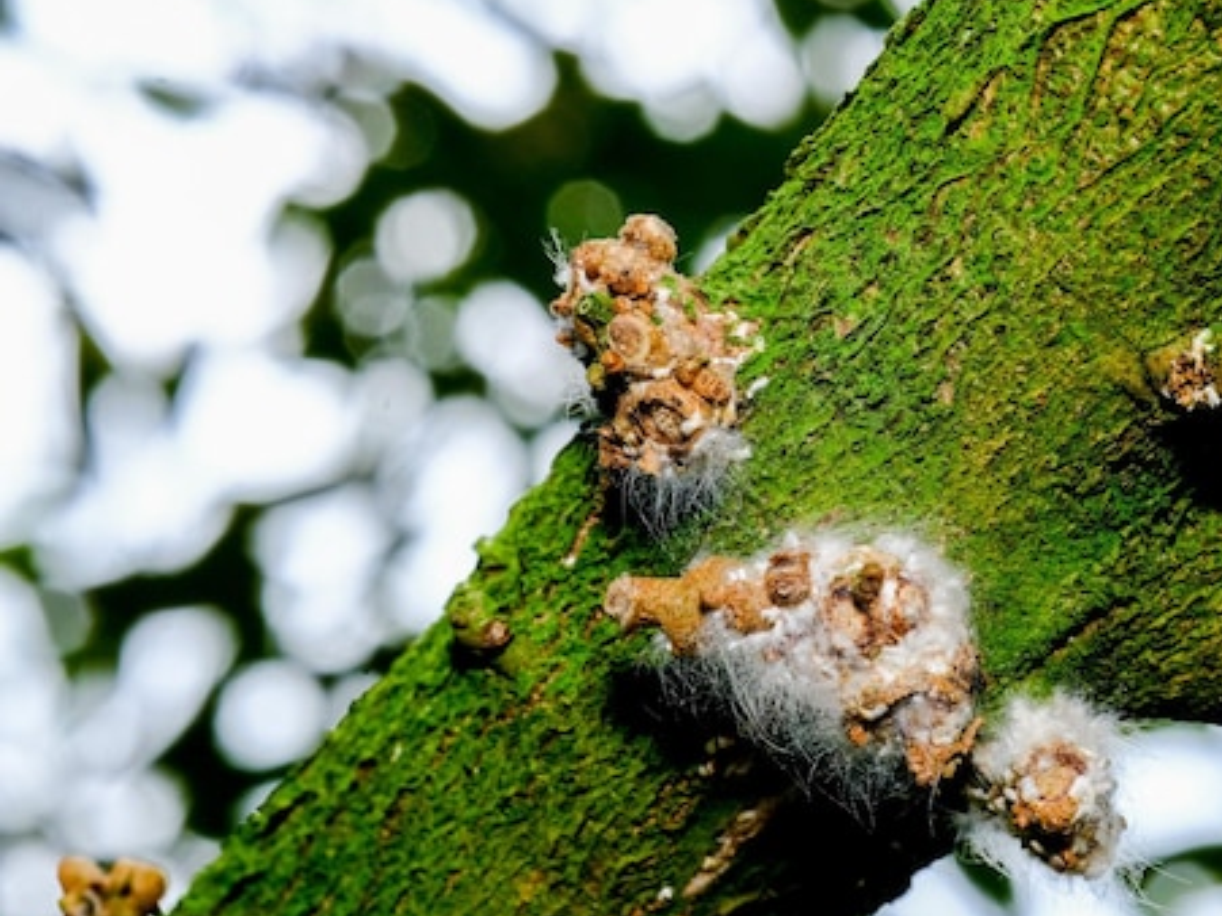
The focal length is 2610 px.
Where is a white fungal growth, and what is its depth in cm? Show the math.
Pixel: (827, 659)
Edges: (616, 581), (976, 719)
Span in pixels = √((976 − 616)² + (719 − 581)²) = 386 px
Physical span ≈ 4.0 cm
Distance = focal length × physical span ÷ span in pixels = 2610 × 4.0 ÷ 386 = 27.0 cm
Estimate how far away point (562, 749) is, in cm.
28.6
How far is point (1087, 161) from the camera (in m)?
0.269
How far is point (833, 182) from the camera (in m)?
0.280
